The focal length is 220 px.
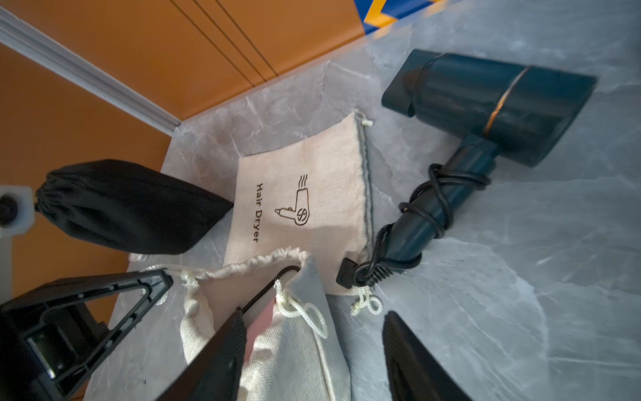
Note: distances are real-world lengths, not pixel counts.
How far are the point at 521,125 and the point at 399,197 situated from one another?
11.7 cm

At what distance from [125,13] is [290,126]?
0.37m

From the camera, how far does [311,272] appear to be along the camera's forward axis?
0.21m

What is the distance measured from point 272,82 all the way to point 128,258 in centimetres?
53.1

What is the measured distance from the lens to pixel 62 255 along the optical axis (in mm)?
486

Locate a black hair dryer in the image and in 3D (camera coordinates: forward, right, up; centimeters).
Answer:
[486,114], at (18.4, 14.2, 6.2)

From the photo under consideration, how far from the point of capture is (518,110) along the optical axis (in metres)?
0.17

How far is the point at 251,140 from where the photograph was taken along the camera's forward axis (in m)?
0.44

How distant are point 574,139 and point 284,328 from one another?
283 mm

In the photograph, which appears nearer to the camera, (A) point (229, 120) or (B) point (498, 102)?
(B) point (498, 102)

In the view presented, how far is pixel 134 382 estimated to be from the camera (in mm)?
395

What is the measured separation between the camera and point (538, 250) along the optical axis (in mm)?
183

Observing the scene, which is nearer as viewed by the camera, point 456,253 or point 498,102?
point 498,102

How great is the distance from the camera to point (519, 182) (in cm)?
20.4

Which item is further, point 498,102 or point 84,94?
point 84,94

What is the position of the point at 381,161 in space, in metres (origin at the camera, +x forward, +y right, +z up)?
(0.282, 0.085, 0.040)

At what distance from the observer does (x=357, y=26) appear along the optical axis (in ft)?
1.28

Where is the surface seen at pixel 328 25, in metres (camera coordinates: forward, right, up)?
(0.393, 0.027, 0.278)
